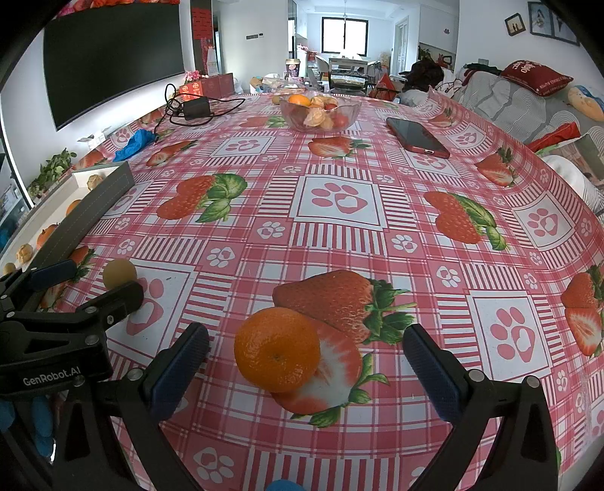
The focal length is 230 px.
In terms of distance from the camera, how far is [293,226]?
16.8 centimetres

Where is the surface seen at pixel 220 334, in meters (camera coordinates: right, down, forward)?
(-0.045, 0.041, 0.113)

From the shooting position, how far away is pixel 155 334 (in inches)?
4.33

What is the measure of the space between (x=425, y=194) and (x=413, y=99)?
7.384ft

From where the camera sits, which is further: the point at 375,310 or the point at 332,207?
the point at 332,207

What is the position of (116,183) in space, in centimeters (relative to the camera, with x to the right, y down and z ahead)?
(-22.5, -8.9, 20.1)

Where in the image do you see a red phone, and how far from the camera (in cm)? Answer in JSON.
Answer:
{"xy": [417, 137], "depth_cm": 30.0}

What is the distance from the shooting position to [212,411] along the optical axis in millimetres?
85

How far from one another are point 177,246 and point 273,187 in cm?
9.9

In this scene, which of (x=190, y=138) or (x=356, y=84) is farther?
(x=356, y=84)

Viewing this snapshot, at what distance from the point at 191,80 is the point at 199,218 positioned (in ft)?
10.528

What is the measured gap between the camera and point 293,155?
25.2 centimetres

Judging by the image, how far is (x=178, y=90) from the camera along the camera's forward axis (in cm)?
178.7

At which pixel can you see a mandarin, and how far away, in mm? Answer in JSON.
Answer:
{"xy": [277, 349], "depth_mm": 84}

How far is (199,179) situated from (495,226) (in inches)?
12.32

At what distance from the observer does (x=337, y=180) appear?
21.2 cm

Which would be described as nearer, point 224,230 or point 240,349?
point 240,349

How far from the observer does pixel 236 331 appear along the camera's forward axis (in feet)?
0.377

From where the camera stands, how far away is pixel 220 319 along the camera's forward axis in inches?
4.70

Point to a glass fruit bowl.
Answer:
(321, 110)

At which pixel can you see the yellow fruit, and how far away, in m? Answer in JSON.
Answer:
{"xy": [120, 272], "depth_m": 0.118}
